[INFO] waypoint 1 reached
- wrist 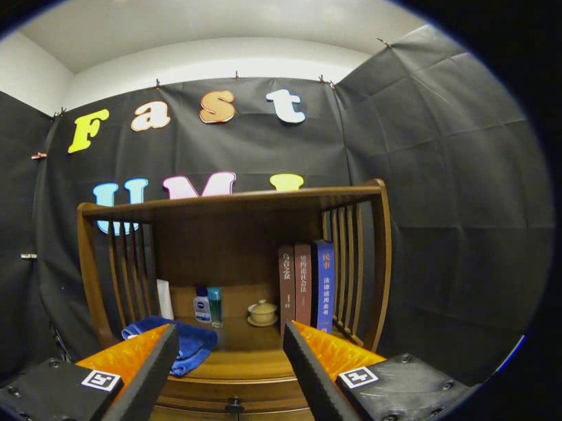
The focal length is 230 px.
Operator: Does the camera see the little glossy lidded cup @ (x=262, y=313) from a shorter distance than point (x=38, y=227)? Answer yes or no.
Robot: yes
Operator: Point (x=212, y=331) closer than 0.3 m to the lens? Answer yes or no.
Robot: no
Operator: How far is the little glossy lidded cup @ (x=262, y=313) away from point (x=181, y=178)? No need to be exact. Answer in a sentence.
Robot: distance from the little glossy lidded cup @ (x=262, y=313) to point (x=181, y=178) is roughly 0.79 m
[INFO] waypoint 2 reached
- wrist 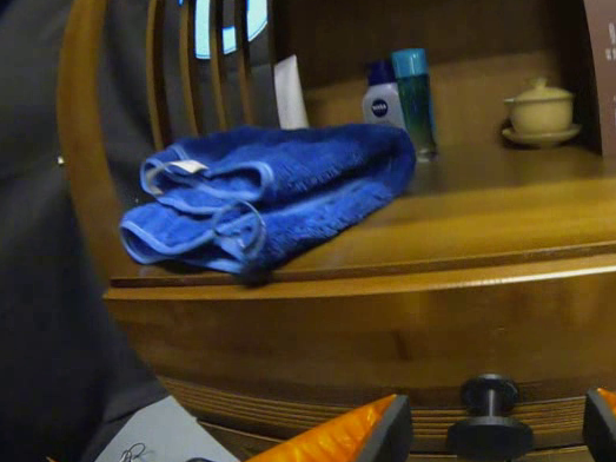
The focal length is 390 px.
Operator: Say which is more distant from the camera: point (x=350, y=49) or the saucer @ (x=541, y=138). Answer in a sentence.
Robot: Between the saucer @ (x=541, y=138) and point (x=350, y=49), the one that lies farther from the camera is point (x=350, y=49).
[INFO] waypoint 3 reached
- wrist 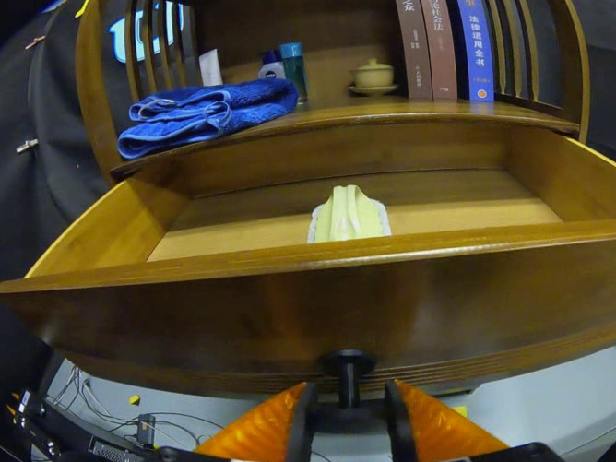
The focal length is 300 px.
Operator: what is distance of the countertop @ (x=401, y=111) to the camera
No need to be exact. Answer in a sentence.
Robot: In this image, the depth of the countertop @ (x=401, y=111) is roughly 0.25 m.
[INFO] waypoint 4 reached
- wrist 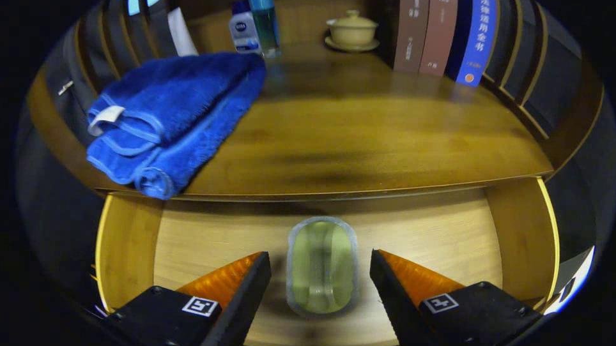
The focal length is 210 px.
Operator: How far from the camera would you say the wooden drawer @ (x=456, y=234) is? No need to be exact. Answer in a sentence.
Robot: From the viewpoint of this photo, the wooden drawer @ (x=456, y=234) is 0.20 m away.
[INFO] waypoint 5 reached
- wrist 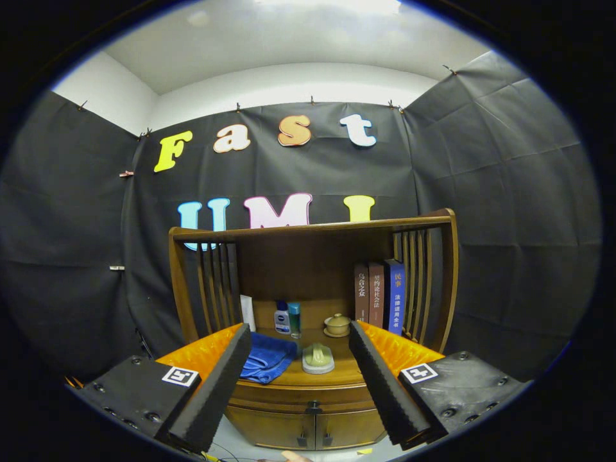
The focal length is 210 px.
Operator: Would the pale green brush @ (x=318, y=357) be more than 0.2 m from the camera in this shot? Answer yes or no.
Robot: yes
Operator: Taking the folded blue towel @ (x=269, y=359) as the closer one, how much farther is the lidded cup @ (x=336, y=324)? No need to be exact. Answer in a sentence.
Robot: The distance from the camera to the lidded cup @ (x=336, y=324) minus the distance to the folded blue towel @ (x=269, y=359) comes out to 0.19 m.
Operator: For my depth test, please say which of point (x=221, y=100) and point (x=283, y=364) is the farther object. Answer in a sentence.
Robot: Of the two, point (x=221, y=100) and point (x=283, y=364), the farther is point (x=221, y=100).
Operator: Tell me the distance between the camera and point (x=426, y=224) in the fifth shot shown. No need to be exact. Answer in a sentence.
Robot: The z-distance from the camera to point (x=426, y=224) in the fifth shot shown is 0.34 m.
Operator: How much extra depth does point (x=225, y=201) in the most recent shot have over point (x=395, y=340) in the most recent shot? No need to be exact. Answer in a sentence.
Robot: How much farther point (x=225, y=201) in the most recent shot is than point (x=395, y=340) in the most recent shot from the camera: 0.95 m.
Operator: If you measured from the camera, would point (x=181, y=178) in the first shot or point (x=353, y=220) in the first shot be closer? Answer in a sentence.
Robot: Measured from the camera, the closer of point (x=181, y=178) in the first shot and point (x=353, y=220) in the first shot is point (x=353, y=220) in the first shot.
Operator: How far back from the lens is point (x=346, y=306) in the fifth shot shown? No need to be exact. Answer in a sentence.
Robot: Looking through the camera, point (x=346, y=306) in the fifth shot shown is about 0.66 m away.
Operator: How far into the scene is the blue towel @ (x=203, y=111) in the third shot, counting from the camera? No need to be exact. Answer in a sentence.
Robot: Looking through the camera, the blue towel @ (x=203, y=111) in the third shot is about 0.28 m away.
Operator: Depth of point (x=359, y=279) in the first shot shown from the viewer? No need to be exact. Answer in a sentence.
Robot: Along the camera's viewing axis, point (x=359, y=279) in the first shot shown is 0.45 m out.
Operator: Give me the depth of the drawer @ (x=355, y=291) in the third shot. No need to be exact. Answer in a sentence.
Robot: The drawer @ (x=355, y=291) in the third shot appears at a camera distance of 0.11 m.
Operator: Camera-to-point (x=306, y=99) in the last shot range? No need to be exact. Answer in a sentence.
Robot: Measured from the camera, point (x=306, y=99) in the last shot is 1.21 m away.
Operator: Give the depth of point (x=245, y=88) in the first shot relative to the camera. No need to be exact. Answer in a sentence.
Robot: The scene depth at point (x=245, y=88) in the first shot is 1.19 m.
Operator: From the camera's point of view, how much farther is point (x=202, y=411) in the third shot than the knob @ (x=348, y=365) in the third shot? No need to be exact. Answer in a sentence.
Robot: The distance from the camera to point (x=202, y=411) in the third shot exceeds that to the knob @ (x=348, y=365) in the third shot by 0.68 m.
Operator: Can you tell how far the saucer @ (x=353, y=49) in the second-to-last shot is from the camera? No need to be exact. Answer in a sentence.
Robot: The distance from the camera to the saucer @ (x=353, y=49) in the second-to-last shot is 0.25 m.
